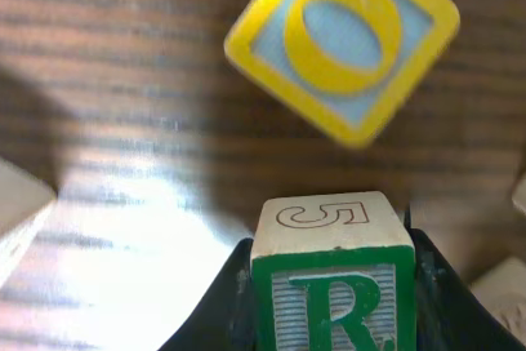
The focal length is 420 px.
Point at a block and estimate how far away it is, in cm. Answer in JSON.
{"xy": [333, 250], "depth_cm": 7.4}
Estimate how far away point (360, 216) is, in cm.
9.0
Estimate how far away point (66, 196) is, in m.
0.10
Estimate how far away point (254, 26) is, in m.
0.07
